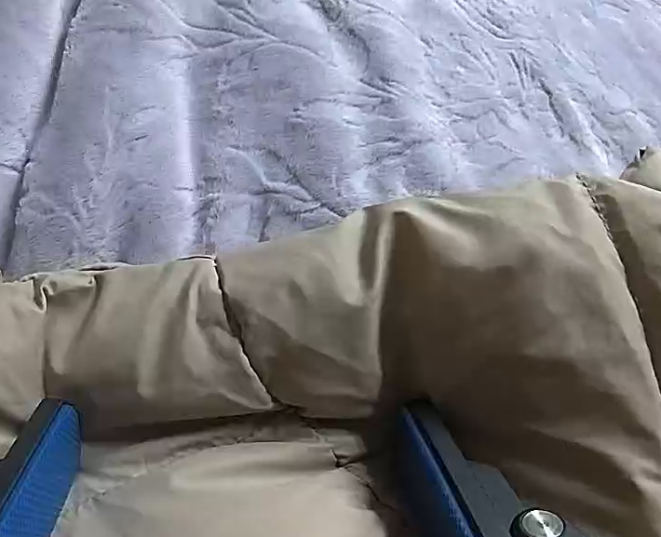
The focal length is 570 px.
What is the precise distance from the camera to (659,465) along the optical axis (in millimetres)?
104

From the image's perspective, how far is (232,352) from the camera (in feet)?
0.397

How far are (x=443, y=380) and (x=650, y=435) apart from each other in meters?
0.049

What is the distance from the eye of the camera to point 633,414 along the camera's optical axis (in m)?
0.107

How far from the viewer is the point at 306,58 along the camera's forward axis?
0.239 m

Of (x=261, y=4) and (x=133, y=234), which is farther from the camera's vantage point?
(x=261, y=4)

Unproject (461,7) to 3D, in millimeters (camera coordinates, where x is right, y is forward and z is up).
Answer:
(74, 281, 137)

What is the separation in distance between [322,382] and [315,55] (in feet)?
0.547

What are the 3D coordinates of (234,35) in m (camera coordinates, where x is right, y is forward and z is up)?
(-0.040, 0.237, 0.102)

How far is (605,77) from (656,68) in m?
0.063

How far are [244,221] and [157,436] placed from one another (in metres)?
0.090

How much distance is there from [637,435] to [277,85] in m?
0.185

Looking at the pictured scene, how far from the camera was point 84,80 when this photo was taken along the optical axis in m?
0.211

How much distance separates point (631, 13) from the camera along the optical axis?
1.100 ft

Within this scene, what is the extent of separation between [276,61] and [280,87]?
0.015 meters

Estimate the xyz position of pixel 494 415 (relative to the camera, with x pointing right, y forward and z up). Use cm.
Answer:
(3.6, 12.0, -3.2)

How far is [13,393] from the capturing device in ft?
0.375

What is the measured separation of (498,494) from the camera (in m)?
0.091

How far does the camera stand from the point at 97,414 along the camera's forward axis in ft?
0.394
